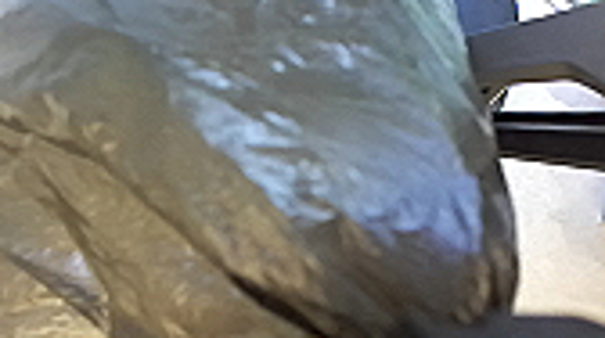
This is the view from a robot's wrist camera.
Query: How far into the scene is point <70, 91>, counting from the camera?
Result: about 11.8 cm
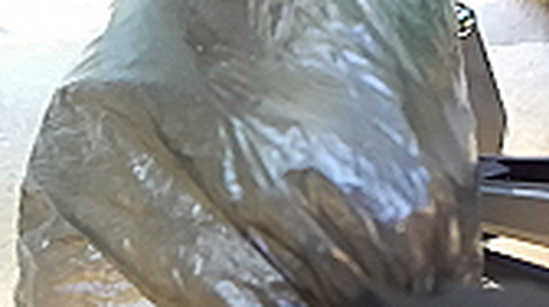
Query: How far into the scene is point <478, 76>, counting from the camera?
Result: about 52.3 cm
